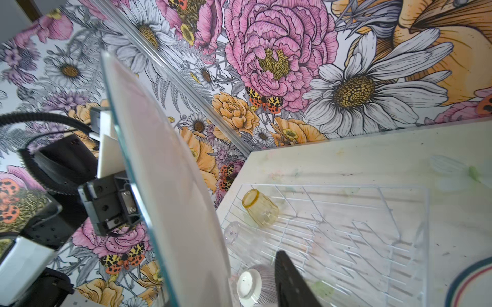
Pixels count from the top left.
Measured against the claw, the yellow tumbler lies right.
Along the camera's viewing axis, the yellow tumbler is nineteen inches out.
